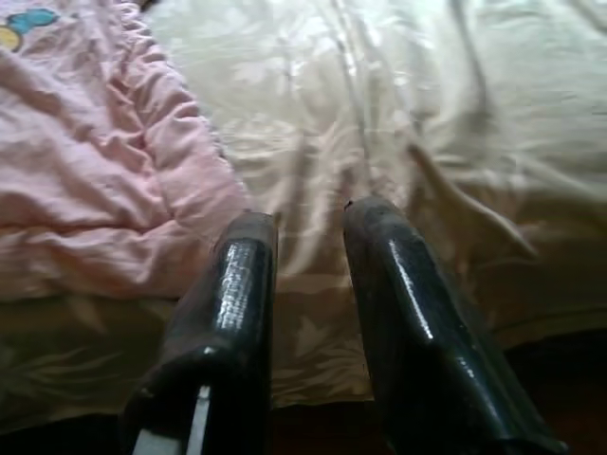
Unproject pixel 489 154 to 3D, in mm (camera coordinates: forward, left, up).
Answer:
(280, -140, 53)

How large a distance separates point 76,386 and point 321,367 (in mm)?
190

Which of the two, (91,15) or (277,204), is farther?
(91,15)

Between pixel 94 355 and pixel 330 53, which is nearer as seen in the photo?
pixel 94 355

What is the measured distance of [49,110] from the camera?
0.28 m

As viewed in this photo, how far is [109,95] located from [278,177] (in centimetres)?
15.3

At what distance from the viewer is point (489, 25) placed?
0.38 metres

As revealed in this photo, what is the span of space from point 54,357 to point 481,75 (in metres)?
0.41

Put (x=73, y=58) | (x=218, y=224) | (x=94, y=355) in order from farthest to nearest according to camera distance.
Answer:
(x=73, y=58) > (x=94, y=355) > (x=218, y=224)

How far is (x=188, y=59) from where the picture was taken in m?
0.36

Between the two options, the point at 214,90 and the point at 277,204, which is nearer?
the point at 277,204

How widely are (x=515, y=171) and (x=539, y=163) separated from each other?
0.79 inches

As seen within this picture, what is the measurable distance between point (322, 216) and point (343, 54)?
0.18 metres

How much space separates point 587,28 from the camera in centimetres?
37.2

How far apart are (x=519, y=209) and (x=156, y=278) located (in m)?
0.25

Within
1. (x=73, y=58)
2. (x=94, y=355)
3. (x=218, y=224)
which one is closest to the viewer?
(x=218, y=224)

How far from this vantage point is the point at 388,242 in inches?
2.70

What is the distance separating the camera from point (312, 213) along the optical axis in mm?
259

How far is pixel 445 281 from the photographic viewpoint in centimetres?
6.2

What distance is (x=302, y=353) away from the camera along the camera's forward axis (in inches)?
11.61

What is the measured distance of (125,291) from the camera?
0.23 meters

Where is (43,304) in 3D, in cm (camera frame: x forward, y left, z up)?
(24.3, 16.4, -5.0)

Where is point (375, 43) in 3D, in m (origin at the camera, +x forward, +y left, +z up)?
(0.366, -0.072, 0.177)
